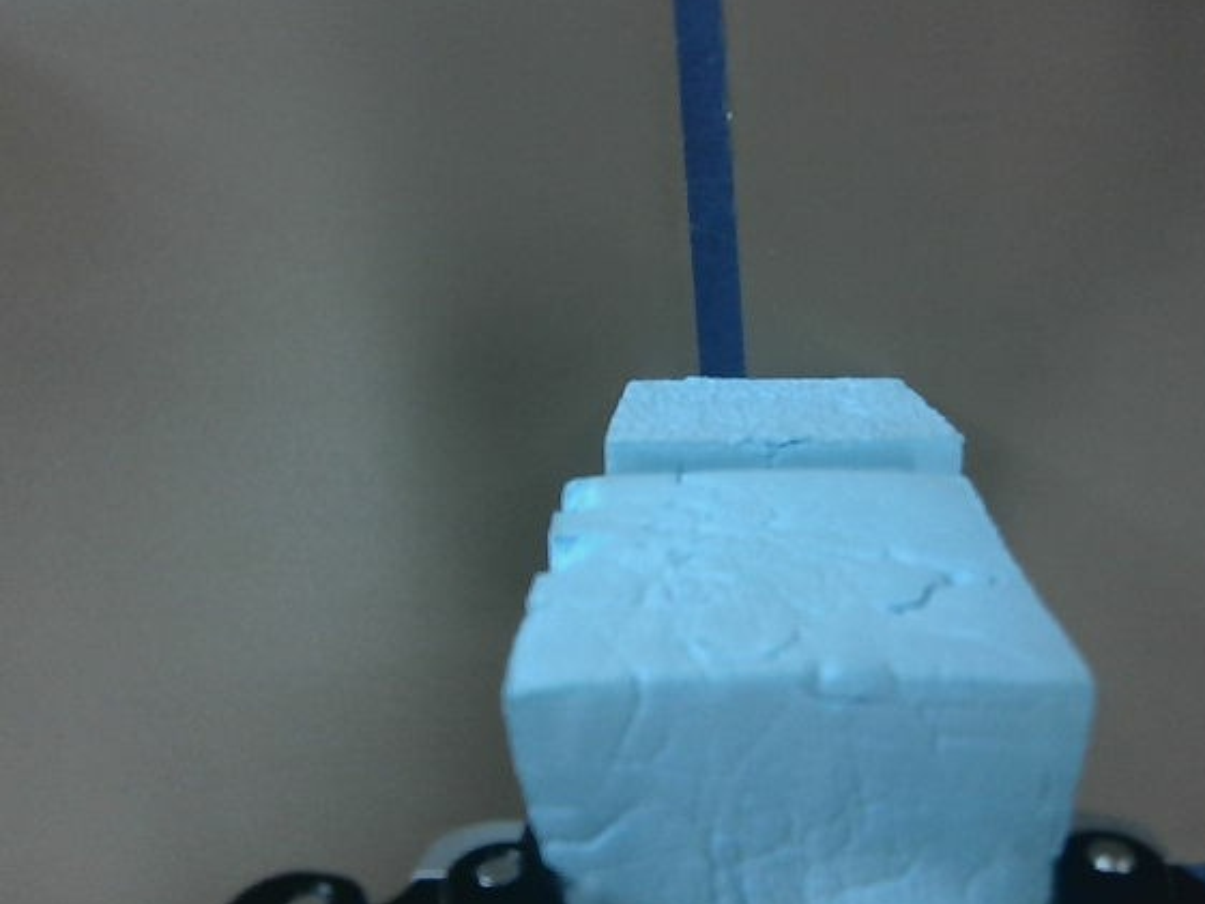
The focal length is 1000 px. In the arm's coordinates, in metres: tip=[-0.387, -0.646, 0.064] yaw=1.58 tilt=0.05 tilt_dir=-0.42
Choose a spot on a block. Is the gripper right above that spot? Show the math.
Block: pixel (699, 421)
Going straight down, the gripper lands at: (755, 611)
Gap right in the image ≈ -0.011 m
Gap up in the image ≈ 0.051 m
Image right, in the arm's axes = (cos(yaw), sin(yaw)) = (cos(1.58), sin(1.58)) = (-0.009, 1.000)
Image up, in the arm's axes = (-sin(yaw), cos(yaw)) = (-1.000, -0.009)
Move = gap right × image right + gap up × image up = -0.011 × (-0.009, 1.000) + 0.051 × (-1.000, -0.009) = (-0.051, -0.011) m
New position = tip + move = (-0.387, -0.646) + (-0.051, -0.011) = (-0.438, -0.657) m
Distance to move = √((-0.051)² + (-0.011)²) = 0.052 m
Lined up (within 0.02 m)? 0.052 ≥ 0.02, so no
